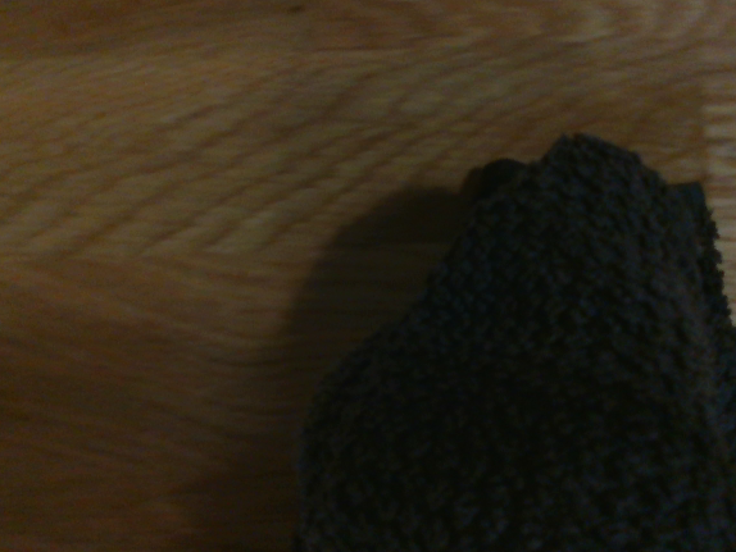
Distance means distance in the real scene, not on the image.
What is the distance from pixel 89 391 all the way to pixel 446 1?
11.9cm

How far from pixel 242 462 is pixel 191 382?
2.1cm

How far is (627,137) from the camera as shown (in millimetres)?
176

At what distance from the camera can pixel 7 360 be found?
0.560 ft

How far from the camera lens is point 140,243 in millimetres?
175

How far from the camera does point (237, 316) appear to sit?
172 millimetres

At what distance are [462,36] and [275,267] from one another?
0.069 m

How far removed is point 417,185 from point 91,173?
73mm

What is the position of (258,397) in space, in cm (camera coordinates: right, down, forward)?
(-2.4, 2.6, 17.0)

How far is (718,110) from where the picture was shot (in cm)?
17.7

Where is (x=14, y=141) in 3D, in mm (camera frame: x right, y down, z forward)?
(-79, -30, 177)

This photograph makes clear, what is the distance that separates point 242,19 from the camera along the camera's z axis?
182mm

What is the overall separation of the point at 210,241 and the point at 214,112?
0.030 meters

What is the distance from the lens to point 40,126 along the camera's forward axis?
0.584 ft

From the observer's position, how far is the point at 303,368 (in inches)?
6.72

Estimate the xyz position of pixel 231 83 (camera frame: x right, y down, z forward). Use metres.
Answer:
(-0.032, -0.044, 0.180)

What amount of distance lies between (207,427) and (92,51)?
0.295ft

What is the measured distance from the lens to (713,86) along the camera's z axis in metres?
0.178
